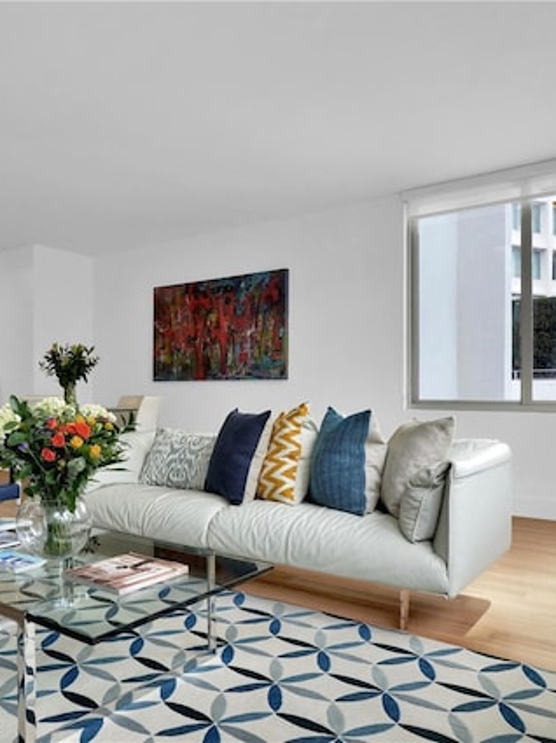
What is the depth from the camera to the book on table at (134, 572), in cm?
207.4
